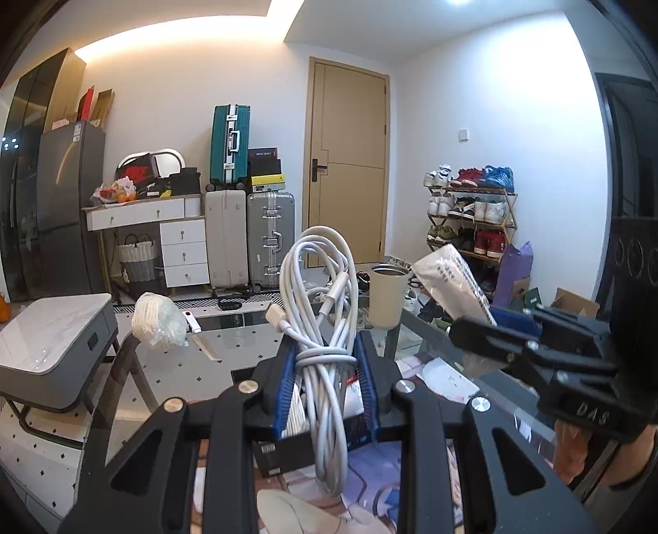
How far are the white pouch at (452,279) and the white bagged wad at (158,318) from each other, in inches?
17.8 in
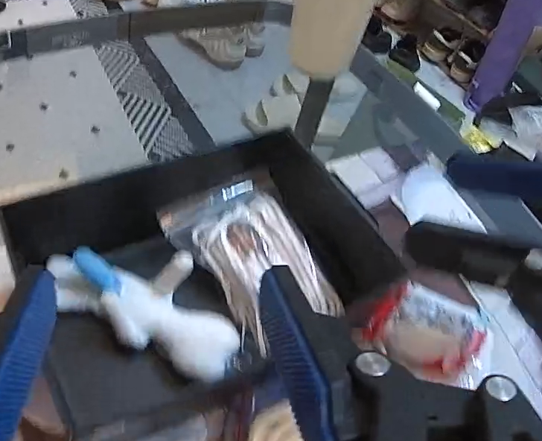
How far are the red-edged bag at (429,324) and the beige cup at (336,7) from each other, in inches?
11.4 in
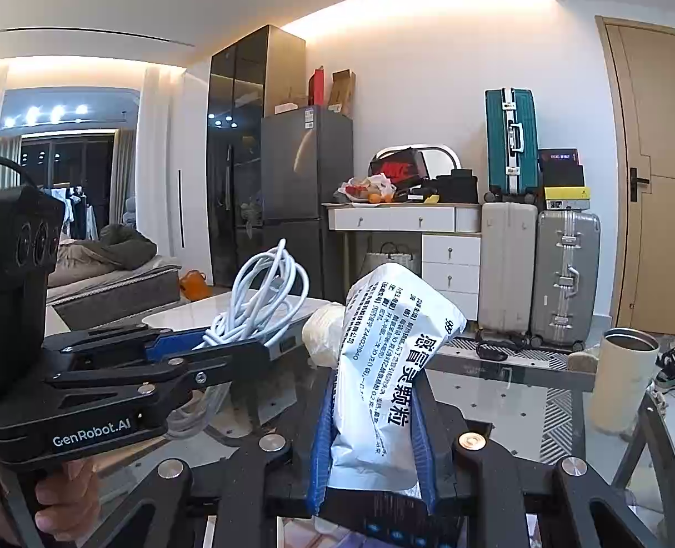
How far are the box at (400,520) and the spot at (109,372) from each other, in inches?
8.8 in
